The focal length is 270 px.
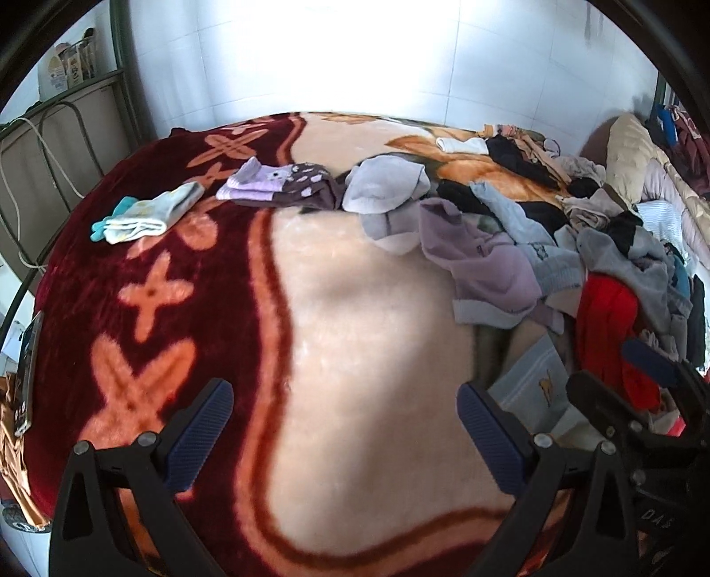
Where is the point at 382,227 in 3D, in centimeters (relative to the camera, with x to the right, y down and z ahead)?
(3.7, -7.4, 25.3)

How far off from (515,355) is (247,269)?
0.27 metres

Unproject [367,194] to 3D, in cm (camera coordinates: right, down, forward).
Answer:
(2.5, -11.6, 27.2)

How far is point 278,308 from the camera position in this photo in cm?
23.1

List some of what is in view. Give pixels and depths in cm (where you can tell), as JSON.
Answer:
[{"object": "red garment", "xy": [612, 319]}, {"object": "plush blanket", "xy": [355, 333], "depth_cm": 22.3}]

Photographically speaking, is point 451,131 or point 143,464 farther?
point 451,131

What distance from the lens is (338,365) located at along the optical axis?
0.21 meters

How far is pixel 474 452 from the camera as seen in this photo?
0.18 metres

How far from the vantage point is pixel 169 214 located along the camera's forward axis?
0.889 ft

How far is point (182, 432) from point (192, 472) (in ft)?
0.05

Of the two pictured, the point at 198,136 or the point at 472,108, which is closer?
the point at 198,136

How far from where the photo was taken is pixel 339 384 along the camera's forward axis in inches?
8.03

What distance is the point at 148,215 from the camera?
265 millimetres

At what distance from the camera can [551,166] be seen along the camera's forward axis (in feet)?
1.36

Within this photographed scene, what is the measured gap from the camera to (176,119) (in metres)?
0.54

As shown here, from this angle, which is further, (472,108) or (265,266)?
(472,108)

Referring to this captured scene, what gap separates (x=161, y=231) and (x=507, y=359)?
0.40m

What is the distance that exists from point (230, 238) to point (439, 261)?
0.21 meters
